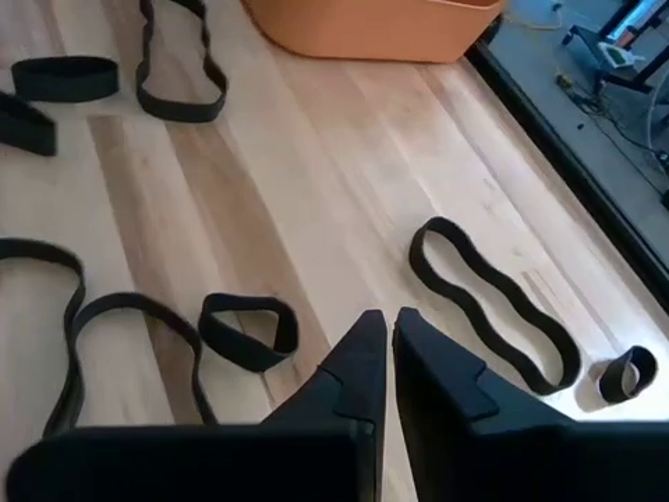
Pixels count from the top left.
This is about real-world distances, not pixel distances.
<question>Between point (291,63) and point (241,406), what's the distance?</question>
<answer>29.0 centimeters</answer>
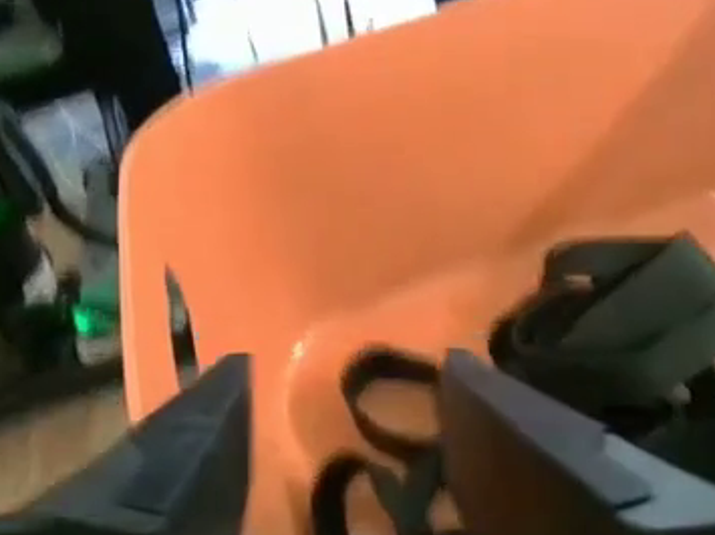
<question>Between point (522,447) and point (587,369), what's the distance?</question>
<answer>12.6 centimeters</answer>
